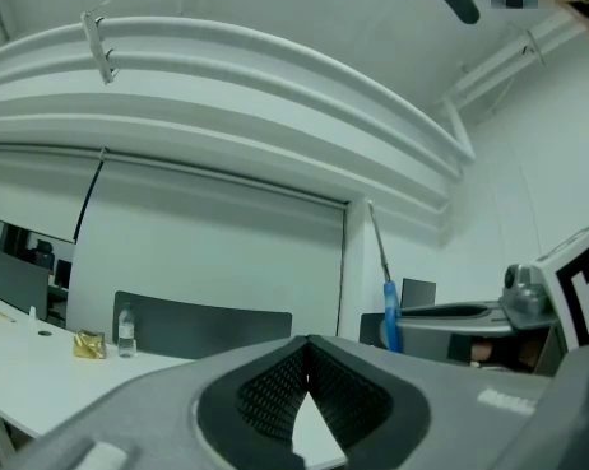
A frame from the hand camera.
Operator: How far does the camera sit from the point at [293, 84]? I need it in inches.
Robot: roughly 32 in
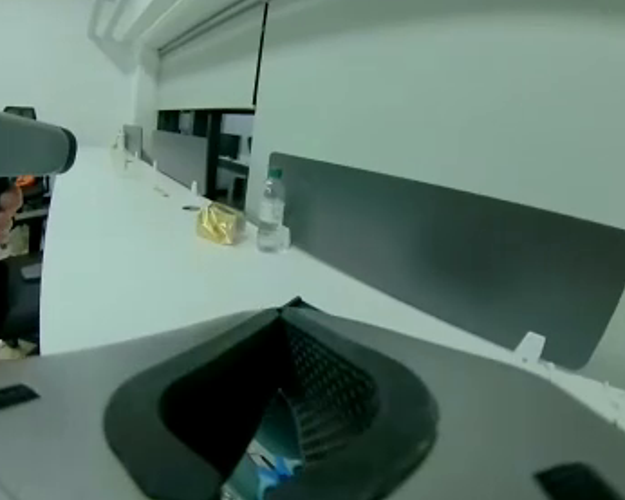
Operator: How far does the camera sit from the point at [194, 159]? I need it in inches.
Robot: roughly 43 in
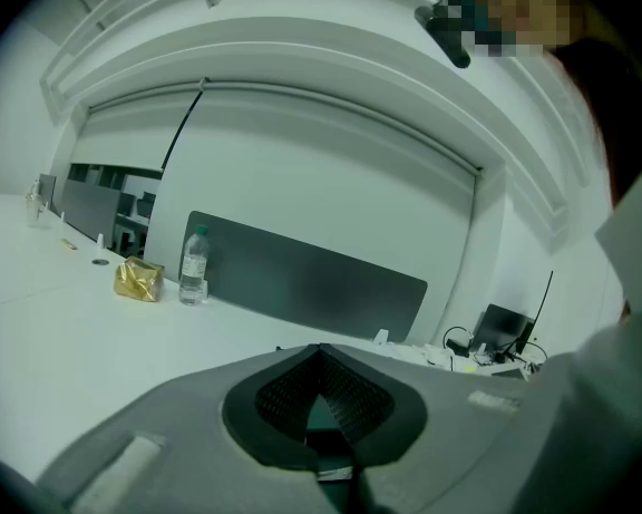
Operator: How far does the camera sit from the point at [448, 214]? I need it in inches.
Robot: roughly 31 in
